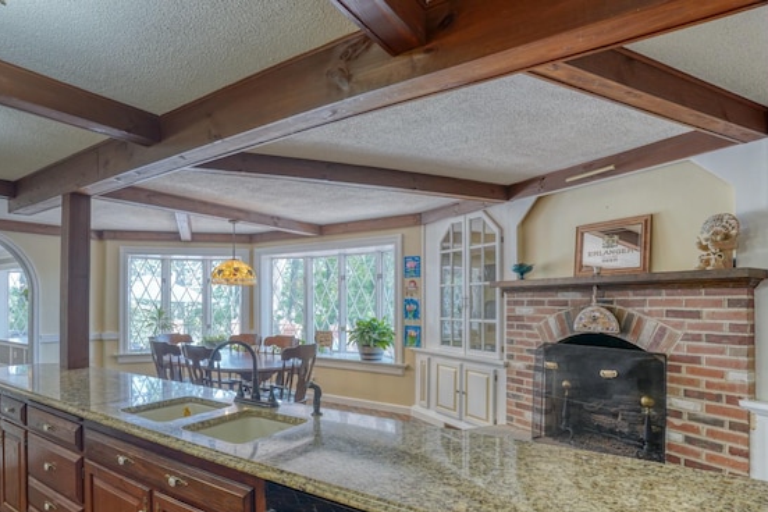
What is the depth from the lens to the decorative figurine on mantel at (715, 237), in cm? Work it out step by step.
Edge pixels: (718, 213), (718, 269)
Physical size across the line of sight ≈ 31.0 cm
Size in the image = 269 - 213 = 56 px
Focal length ≈ 470 px
Depth = focal length * physical size / size in the image = 470 * 31.0 / 56 = 260.2 cm
